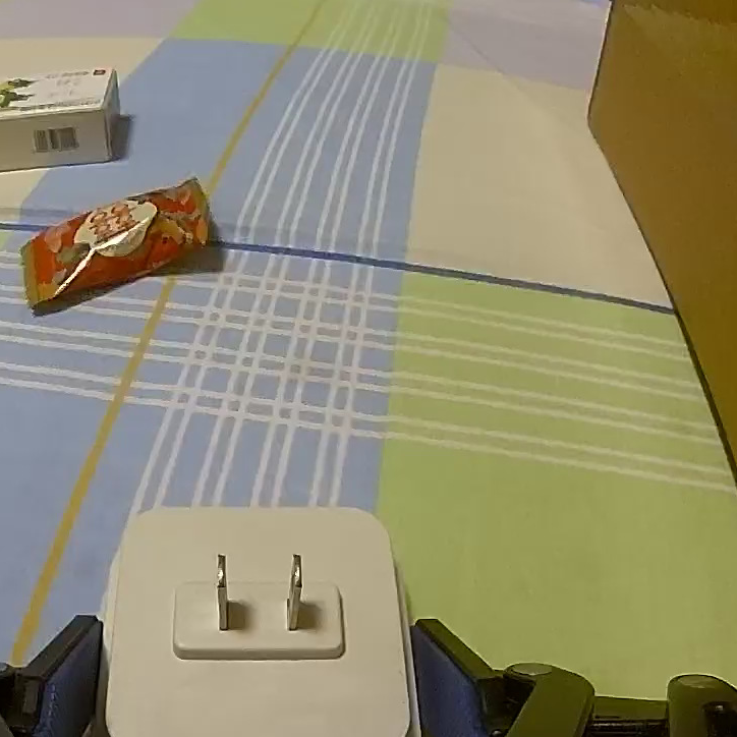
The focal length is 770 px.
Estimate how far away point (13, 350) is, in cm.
22.8
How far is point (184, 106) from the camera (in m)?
0.319
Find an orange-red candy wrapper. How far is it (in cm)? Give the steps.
Location: (119, 241)
Opposite edges: (24, 271), (207, 214)
Size in the image = sqrt((207 - 24)^2 + (271 - 214)^2) = 192 px
Real size: about 6.5 cm
Depth = focal length * real size / size in the image = 770 * 6.5 / 192 = 26.1 cm
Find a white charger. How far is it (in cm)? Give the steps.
Location: (256, 678)
Opposite edges: (103, 664), (410, 664)
Size in the image = 410 - 103 = 307 px
Real size: about 5.1 cm
Depth = focal length * real size / size in the image = 770 * 5.1 / 307 = 12.8 cm
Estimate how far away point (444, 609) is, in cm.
17.4
